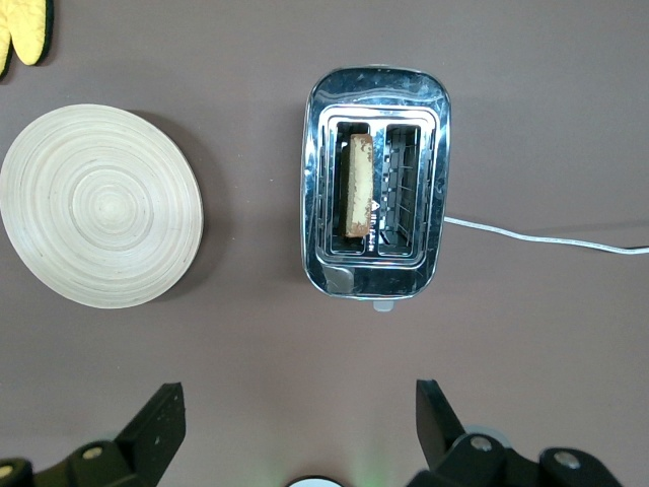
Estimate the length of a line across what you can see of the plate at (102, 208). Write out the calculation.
Physical size: about 30.3 cm
Edge pixels: (101, 106), (101, 307)
Apparent size = 307 - 106 = 201 px
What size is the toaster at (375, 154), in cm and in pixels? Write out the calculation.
Physical size: about 24.5 cm
Edge pixels: (369, 299), (379, 66)
Apparent size = sqrt((379 - 369)^2 + (299 - 66)^2) = 233 px
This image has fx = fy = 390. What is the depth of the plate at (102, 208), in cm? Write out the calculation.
Distance = focal length * physical size / apparent size = 390 * 30.3 / 201 = 58.8 cm
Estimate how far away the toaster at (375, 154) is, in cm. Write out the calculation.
Distance = focal length * physical size / apparent size = 390 * 24.5 / 233 = 41.0 cm
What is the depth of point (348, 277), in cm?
43.8
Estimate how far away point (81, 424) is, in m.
0.69
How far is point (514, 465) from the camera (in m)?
0.10
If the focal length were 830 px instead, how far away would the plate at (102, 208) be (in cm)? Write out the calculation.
Distance = focal length * physical size / apparent size = 830 * 30.3 / 201 = 125.1 cm
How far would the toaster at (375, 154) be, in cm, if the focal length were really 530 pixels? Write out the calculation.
Distance = focal length * physical size / apparent size = 530 * 24.5 / 233 = 55.7 cm
